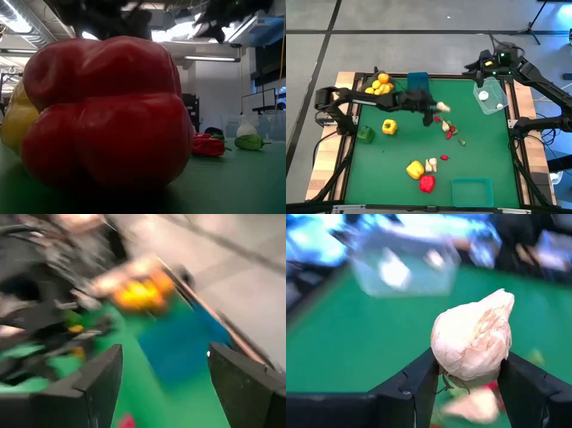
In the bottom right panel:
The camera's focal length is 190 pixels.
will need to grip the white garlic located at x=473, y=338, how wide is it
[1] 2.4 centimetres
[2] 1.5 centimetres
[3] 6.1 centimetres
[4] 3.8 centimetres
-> [4]
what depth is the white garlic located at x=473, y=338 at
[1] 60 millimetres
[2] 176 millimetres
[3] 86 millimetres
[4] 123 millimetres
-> [3]
